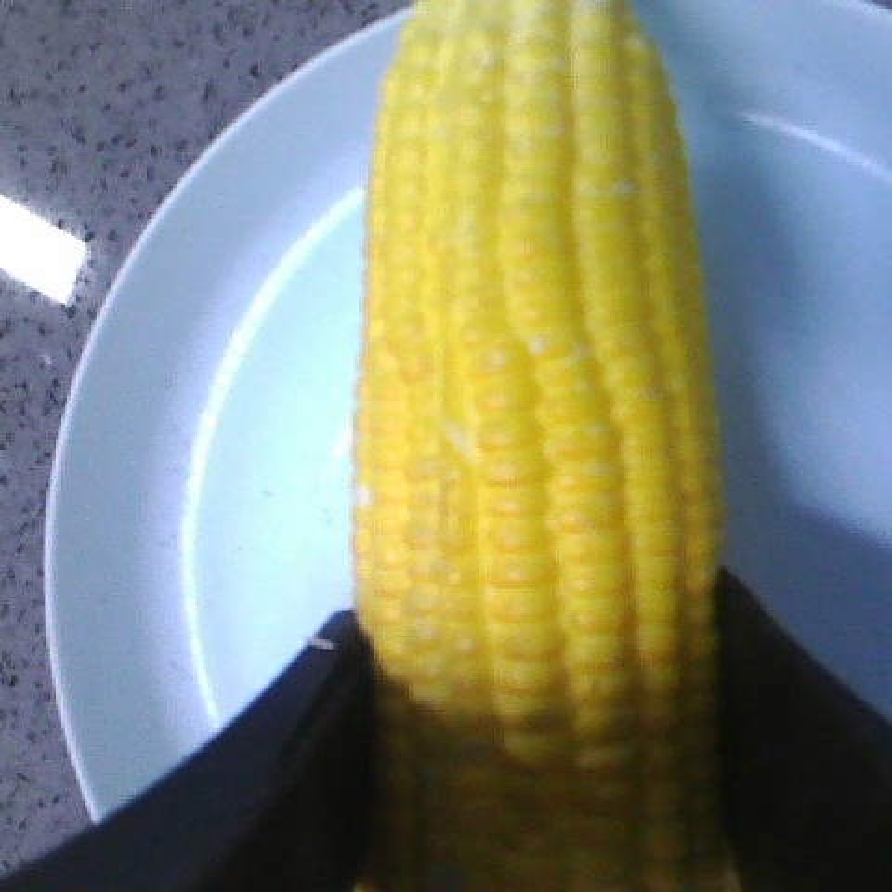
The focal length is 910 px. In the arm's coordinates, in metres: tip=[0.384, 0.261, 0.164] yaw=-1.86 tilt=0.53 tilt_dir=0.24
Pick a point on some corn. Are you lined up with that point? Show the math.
Corn: pixel (537, 515)
Going straight down, the gripper lands at: (553, 675)
Error right in the picture: about 0.002 m
Error up in the picture: about 0.020 m
Picture right, in the arm's axes = (cos(yaw), sin(yaw)) = (cos(-1.86), sin(-1.86)) = (-0.285, -0.958)
Picture up, in the arm's axes = (-sin(yaw), cos(yaw)) = (0.958, -0.285)
Move = error right * picture right + error up * picture up = 0.002 * (-0.285, -0.958) + 0.020 * (0.958, -0.285) = (0.019, -0.008) m
Goal = tip + move = (0.384, 0.261) + (0.019, -0.008) = (0.403, 0.253) m
Length of the move = sqrt(0.019^2 + (-0.008)^2) = 0.021 m
Lined up (within 0.02 m)? 0.021 >= 0.02, so no
